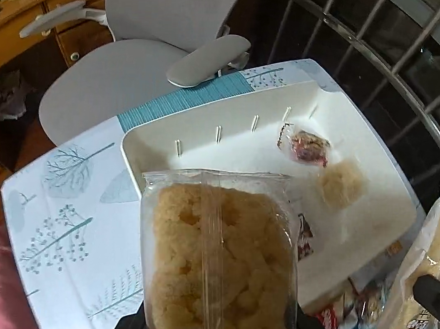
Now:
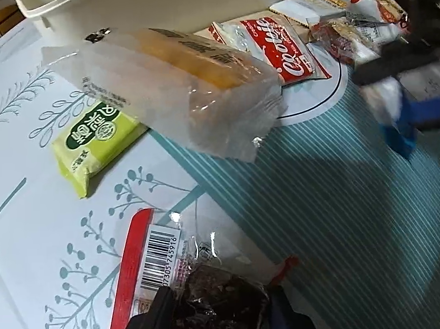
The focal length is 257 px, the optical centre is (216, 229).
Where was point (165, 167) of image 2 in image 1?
out of view
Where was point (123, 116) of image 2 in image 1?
out of view
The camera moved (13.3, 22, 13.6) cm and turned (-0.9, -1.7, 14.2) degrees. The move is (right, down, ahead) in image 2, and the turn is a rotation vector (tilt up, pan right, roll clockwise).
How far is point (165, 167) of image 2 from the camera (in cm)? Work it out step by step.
Same point in image 1: out of view, so can't triangulate
Depth ≈ 14.6 cm
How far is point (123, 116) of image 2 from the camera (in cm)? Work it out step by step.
Same point in image 1: out of view, so can't triangulate
Depth ≈ 13.8 cm
